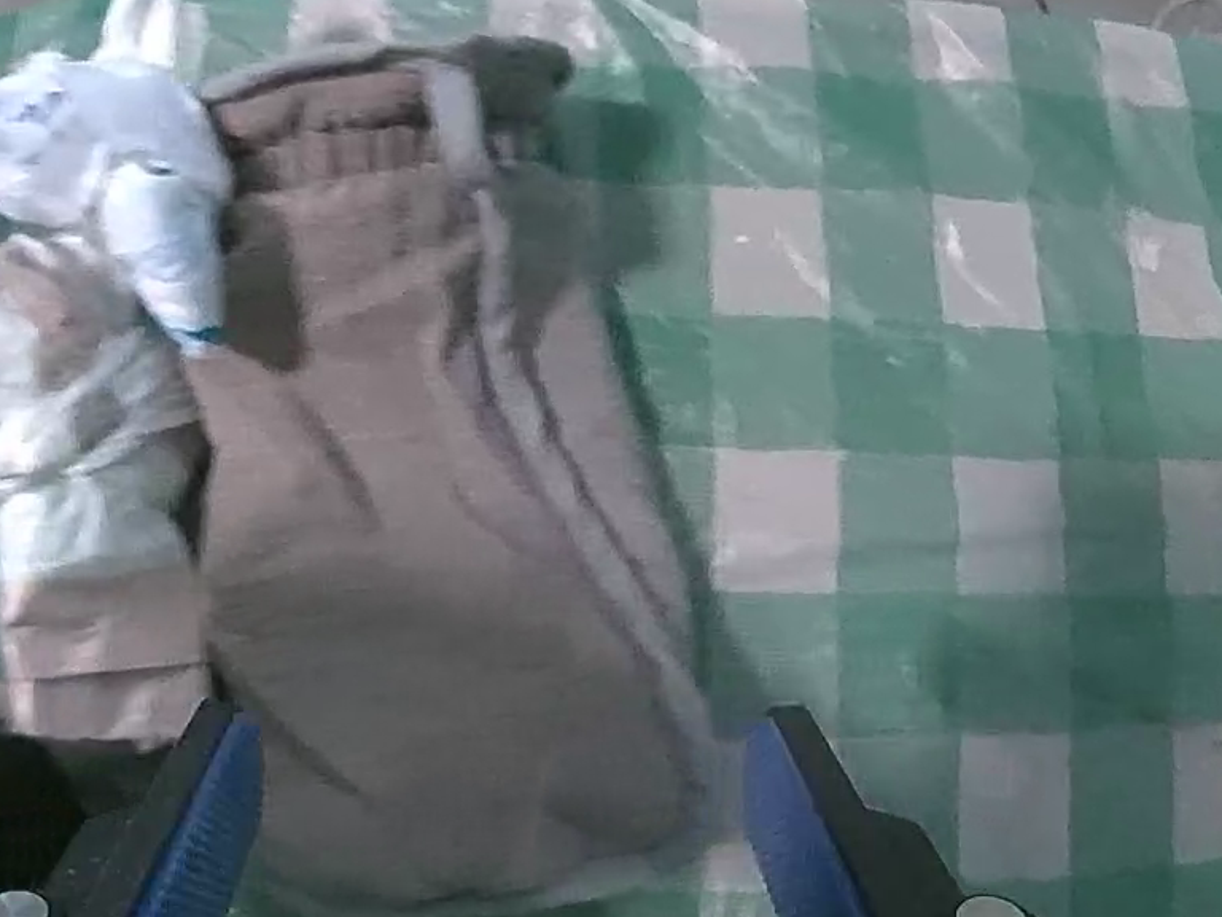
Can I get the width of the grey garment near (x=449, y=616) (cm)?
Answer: It's about 9.8 centimeters across.
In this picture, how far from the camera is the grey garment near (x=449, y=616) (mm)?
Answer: I'd estimate 203 millimeters.
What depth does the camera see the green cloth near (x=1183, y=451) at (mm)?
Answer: 214 millimeters from the camera.
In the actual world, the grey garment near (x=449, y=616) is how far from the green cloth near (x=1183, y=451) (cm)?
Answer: I'd say 19.4 centimeters.
